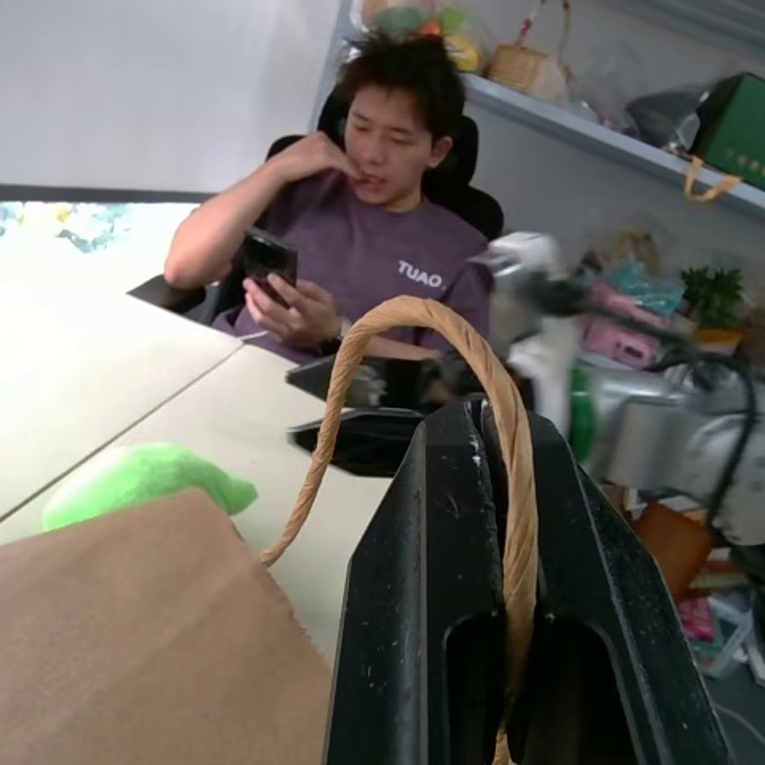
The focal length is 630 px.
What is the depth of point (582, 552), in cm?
6.3
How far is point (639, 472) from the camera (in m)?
0.319
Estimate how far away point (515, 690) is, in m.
0.061
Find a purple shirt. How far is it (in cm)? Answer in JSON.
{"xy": [368, 254], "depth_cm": 103.5}
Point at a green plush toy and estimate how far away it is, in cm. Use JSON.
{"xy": [128, 477], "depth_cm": 32.5}
